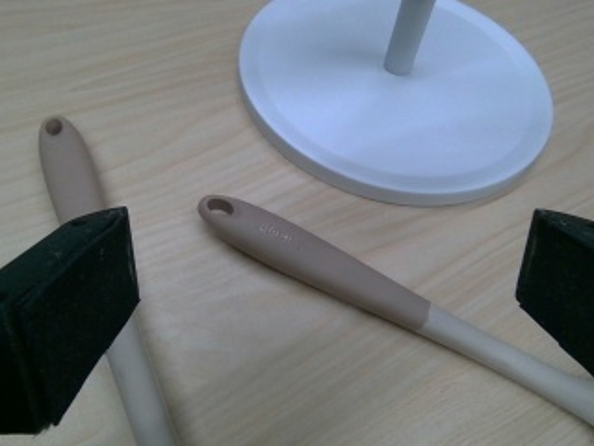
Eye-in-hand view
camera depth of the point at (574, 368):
18.6 centimeters.
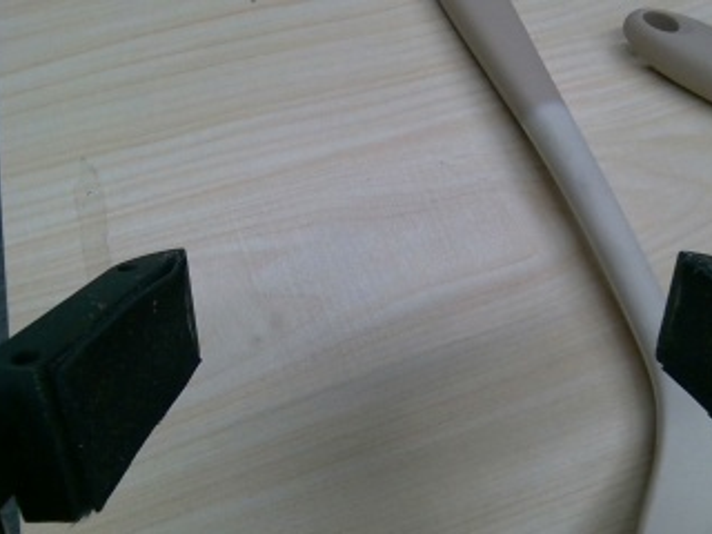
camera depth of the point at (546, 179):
17.1 centimeters.
